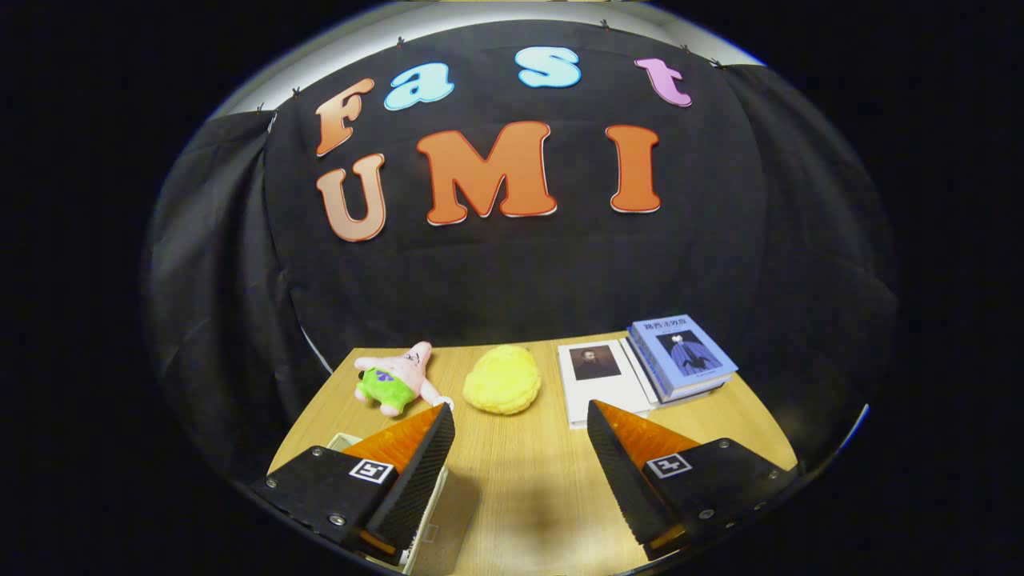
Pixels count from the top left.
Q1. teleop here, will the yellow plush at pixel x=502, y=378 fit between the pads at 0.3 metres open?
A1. Yes.

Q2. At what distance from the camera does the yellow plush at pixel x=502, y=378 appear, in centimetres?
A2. About 46.3 centimetres from the camera.

